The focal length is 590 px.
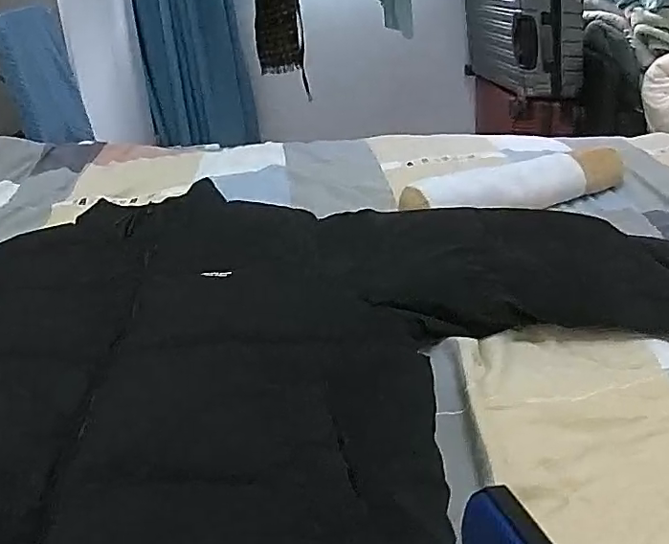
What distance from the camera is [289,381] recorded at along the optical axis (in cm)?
48.6

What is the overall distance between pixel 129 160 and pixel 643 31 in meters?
1.82

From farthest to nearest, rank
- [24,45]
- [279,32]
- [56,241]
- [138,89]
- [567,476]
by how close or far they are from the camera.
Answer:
[138,89], [279,32], [24,45], [56,241], [567,476]

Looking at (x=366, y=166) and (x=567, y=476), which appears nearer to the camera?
(x=567, y=476)

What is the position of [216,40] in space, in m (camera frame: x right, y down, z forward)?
(-0.450, -0.963, 2.278)

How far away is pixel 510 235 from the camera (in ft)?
2.08

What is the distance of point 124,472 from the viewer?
380 millimetres

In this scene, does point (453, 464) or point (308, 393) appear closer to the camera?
point (453, 464)

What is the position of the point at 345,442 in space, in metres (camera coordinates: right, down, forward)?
(0.010, 0.127, 0.429)

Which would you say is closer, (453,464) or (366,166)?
(453,464)

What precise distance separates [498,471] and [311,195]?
1.945ft

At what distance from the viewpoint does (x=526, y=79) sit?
194.7 cm

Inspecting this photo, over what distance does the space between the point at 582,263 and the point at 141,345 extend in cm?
46.1

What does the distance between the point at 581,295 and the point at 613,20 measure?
1802 mm

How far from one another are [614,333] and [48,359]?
0.59 m

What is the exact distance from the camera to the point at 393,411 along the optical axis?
0.44m

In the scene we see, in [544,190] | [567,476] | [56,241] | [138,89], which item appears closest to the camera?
[567,476]

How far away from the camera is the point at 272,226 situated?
0.73 meters

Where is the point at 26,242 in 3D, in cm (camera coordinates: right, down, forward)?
(-41.9, -4.6, 73.0)

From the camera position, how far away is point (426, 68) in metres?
2.51

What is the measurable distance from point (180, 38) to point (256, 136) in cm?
55.7

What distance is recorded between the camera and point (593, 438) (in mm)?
465

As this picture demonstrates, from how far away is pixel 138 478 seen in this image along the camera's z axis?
376mm
